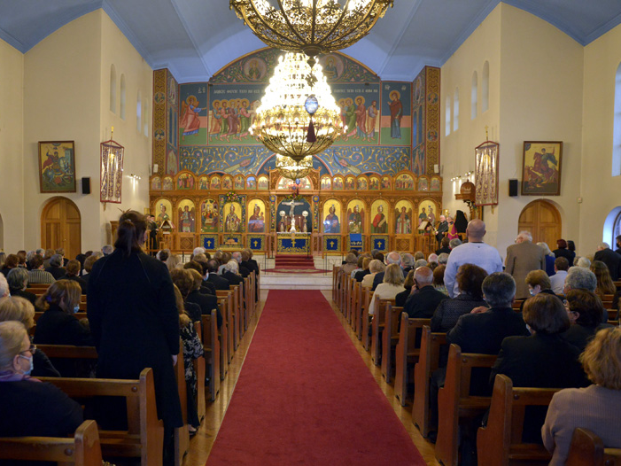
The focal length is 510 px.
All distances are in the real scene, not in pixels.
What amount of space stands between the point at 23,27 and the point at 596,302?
1531 centimetres

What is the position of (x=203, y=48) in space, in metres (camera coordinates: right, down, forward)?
(-4.09, -7.05, 19.24)

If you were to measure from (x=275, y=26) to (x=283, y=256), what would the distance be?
1237cm

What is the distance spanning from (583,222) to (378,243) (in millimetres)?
7849

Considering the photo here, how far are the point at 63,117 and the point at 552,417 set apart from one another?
15.2m

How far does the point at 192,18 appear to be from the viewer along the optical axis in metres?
16.9

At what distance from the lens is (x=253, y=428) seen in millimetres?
4216

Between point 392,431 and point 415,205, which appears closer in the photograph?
point 392,431

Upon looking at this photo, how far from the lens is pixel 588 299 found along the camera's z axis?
10.3 ft

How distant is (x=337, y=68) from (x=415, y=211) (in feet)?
24.2

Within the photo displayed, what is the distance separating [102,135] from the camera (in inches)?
573

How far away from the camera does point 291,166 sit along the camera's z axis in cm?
1498

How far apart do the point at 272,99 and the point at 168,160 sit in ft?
37.1

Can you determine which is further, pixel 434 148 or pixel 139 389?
pixel 434 148

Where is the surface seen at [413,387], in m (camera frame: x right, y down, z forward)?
(1.05, 1.59, 5.22)

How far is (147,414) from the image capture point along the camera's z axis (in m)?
2.66

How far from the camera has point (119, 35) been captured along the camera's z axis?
15.9 meters

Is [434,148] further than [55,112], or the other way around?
[434,148]

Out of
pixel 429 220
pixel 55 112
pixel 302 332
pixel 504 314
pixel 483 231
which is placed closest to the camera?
pixel 504 314

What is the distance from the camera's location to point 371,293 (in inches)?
275

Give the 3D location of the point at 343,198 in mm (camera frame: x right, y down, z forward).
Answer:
(1313, -1369, 20381)

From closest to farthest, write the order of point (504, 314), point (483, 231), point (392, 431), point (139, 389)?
point (139, 389)
point (504, 314)
point (392, 431)
point (483, 231)

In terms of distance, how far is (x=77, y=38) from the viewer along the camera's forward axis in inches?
566
